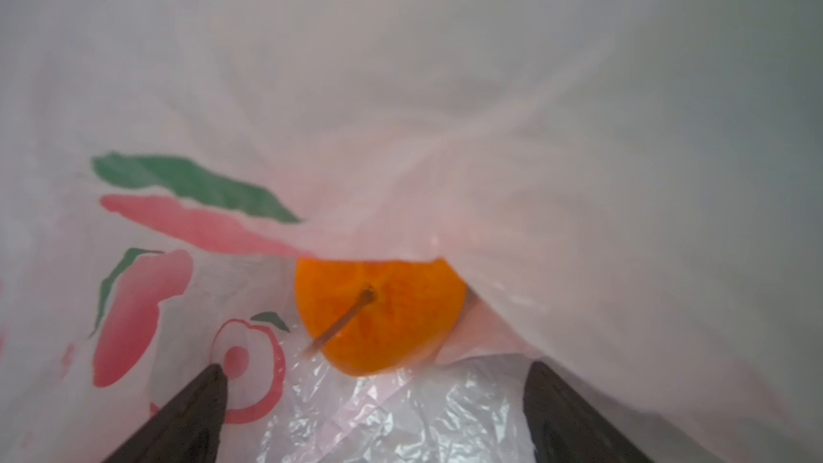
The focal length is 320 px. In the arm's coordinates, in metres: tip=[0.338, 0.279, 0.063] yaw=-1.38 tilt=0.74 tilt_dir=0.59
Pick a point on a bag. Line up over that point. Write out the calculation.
Bag: at (542, 96)
Where the gripper would land: (405, 354)
Offset right in the picture ≈ 0.056 m
Offset up in the picture ≈ 0.097 m
Picture right, in the arm's axes = (cos(yaw), sin(yaw)) = (cos(-1.38), sin(-1.38)) = (0.190, -0.982)
Picture up, in the arm's axes = (-sin(yaw), cos(yaw)) = (0.982, 0.190)
Move = offset right × picture right + offset up × picture up = 0.056 × (0.190, -0.982) + 0.097 × (0.982, 0.190) = (0.106, -0.037) m
Goal = tip + move = (0.338, 0.279) + (0.106, -0.037) = (0.444, 0.242) m
Length of the move = √(0.106² + (-0.037)²) = 0.112 m
Lined up to begin with (within 0.02 m)? 0.112 ≥ 0.02, so no
